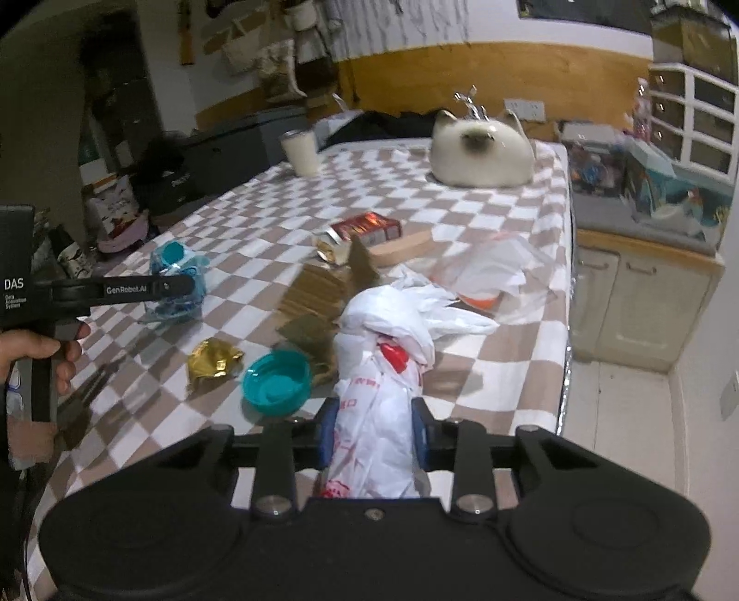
Question: Relative to pixel (238, 445), how far back does pixel (109, 250) sit? Tell me briefly.
Answer: Behind pixel (238, 445), at a greater camera distance, sits pixel (109, 250), by 162.3 cm.

Question: What's the camera's distance to pixel (428, 233)? Tell me briefly.
Answer: The distance between the lens and pixel (428, 233) is 37.0 cm.

Question: Can you tell how far pixel (228, 186) is from the camera? Tell me briefly.
Answer: The camera sees pixel (228, 186) at a depth of 165.7 cm.

Question: From the viewpoint of this shot, is pixel (290, 137) under 100 cm away?
Answer: yes

Question: What's the depth to pixel (367, 492)? Tell me briefly.
Answer: The distance from the camera to pixel (367, 492) is 10.2 cm.

Question: How much is the distance from pixel (228, 186) to pixel (290, 137)? Tell me briefly.
Answer: Pixel (228, 186) and pixel (290, 137) are 119.3 cm apart.

Question: Could you tell me how far apart pixel (632, 145) and pixel (109, 250) really are? Tell me briefly.
Answer: Measured in 3D, the distance from pixel (632, 145) to pixel (109, 250) is 272.7 cm.

Question: Guess how far pixel (632, 145) is from the lens. Tell me briefly.
Answer: The depth of pixel (632, 145) is 76.4 cm.

